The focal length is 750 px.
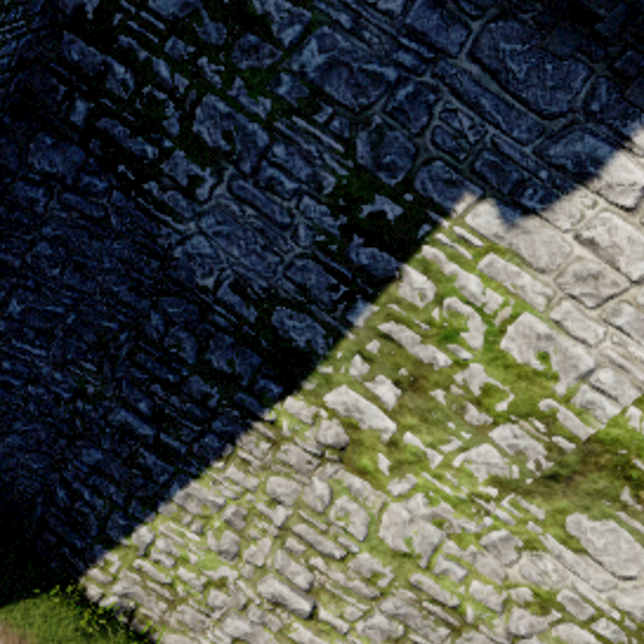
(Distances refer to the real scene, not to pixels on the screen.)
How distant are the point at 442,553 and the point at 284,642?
3234mm

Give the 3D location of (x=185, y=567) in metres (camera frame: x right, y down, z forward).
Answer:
(-2.41, 3.98, 13.78)

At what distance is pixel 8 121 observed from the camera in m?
10.5

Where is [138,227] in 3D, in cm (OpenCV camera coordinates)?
(-281, -144, 1123)

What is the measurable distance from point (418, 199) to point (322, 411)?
3921mm

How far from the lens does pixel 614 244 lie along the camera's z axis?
377 inches

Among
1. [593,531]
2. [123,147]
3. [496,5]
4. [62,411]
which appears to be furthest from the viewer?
[62,411]

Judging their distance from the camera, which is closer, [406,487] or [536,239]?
[536,239]

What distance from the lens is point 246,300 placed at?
37.7 feet

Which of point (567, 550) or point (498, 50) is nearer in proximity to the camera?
point (498, 50)

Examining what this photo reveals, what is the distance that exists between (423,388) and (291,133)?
13.5 feet

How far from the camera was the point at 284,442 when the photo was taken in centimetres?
1243

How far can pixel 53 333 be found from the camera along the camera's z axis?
12.2 metres

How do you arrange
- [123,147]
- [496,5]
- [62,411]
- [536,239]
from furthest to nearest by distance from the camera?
[62,411]
[123,147]
[536,239]
[496,5]

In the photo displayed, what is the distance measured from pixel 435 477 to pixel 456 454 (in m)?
0.59

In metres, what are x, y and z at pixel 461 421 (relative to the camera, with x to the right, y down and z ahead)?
(1.86, 1.24, 11.59)

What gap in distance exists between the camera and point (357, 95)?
9.29m

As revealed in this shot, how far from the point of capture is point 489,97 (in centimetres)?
893

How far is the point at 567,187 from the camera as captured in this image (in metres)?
9.32

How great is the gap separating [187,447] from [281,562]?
92.6 inches

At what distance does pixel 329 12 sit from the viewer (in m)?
8.78

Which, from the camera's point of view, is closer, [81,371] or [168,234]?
[168,234]

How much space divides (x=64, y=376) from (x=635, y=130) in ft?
30.0
